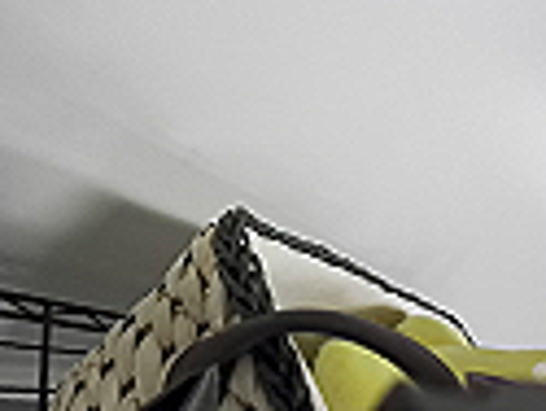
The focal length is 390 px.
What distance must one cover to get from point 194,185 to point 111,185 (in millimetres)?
72

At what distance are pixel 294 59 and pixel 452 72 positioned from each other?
0.165 metres

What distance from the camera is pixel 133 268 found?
391 millimetres

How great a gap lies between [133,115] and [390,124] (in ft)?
0.805

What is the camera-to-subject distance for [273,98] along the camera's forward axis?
1.081 feet

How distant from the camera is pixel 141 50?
264 mm

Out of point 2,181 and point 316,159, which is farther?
point 316,159

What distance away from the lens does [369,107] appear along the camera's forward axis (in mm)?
372

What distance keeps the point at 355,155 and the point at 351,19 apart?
0.138m

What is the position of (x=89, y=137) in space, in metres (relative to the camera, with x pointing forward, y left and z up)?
(0.288, 0.136, 0.050)

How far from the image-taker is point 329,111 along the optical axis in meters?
0.360

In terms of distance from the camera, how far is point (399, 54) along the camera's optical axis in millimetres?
346

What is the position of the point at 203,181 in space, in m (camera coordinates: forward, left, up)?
(0.360, 0.064, 0.022)

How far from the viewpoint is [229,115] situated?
0.325 meters

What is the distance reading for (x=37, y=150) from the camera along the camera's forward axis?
0.278 m

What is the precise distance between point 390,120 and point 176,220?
23.2 cm

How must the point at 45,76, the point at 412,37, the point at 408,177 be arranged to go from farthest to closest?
1. the point at 408,177
2. the point at 412,37
3. the point at 45,76

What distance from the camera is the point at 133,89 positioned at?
10.98 inches

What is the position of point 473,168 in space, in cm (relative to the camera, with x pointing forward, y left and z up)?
(48.1, -24.4, 4.5)

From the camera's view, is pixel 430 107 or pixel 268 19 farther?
pixel 430 107

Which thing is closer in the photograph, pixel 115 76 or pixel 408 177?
pixel 115 76

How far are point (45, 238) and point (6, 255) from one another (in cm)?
3.4

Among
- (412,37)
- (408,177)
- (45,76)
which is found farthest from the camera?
(408,177)
